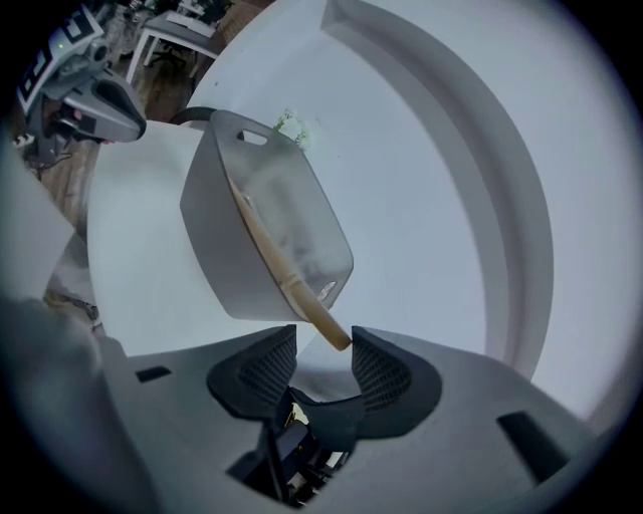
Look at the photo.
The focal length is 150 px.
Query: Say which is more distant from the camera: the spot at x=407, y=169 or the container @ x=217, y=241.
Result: spot at x=407, y=169
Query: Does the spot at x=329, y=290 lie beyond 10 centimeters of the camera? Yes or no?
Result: yes
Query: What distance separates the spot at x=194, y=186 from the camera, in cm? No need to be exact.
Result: 21
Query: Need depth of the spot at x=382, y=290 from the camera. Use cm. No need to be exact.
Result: 51
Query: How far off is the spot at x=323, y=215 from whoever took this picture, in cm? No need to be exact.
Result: 39
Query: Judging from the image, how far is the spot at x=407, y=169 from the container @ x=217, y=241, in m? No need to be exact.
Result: 0.52
